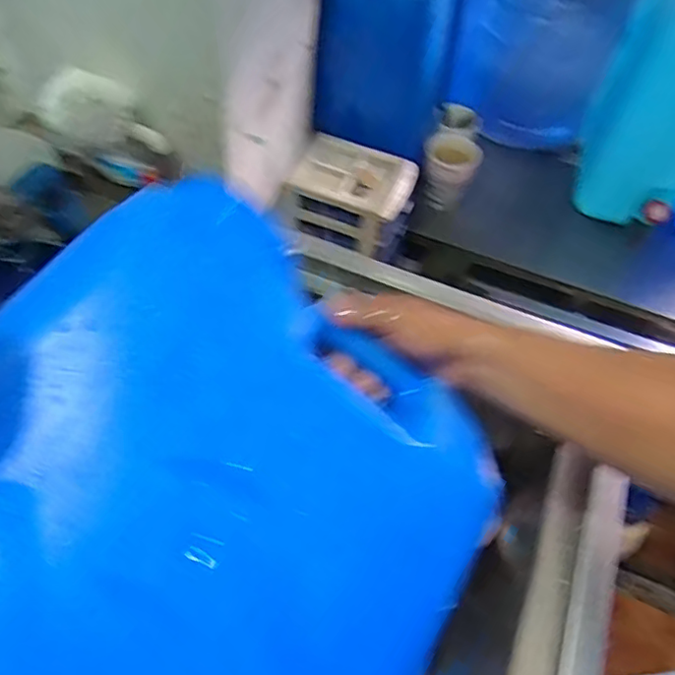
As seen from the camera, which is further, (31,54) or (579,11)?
(579,11)

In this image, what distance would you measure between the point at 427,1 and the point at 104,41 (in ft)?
1.50

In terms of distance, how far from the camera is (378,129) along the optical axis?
0.96 m

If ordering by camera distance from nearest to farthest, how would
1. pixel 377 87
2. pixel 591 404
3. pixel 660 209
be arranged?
pixel 591 404, pixel 377 87, pixel 660 209

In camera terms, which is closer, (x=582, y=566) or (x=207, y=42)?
(x=582, y=566)

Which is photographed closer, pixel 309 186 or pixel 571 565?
pixel 571 565

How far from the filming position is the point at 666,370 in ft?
1.26

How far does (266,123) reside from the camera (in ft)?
2.45

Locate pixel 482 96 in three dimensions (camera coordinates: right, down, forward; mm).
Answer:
(288, -478, 1183)

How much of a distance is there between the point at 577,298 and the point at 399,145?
0.40m

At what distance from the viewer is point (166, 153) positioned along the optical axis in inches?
26.34

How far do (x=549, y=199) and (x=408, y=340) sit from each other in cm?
83.2

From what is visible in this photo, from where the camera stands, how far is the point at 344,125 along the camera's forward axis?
944 mm

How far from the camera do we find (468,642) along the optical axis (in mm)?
802

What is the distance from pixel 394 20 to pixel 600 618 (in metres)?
0.78

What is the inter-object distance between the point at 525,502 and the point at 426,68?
65.6 cm

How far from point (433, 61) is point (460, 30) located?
0.221ft

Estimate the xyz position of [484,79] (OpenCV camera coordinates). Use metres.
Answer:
(0.286, -0.502, 1.158)

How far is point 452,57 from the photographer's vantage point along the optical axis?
94.5 cm

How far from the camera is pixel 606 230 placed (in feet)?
3.56

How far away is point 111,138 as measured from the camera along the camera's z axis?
61.1 cm

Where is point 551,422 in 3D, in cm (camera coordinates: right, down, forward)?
(15.3, 6.1, 42.5)

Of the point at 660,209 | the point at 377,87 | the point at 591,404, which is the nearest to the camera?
the point at 591,404
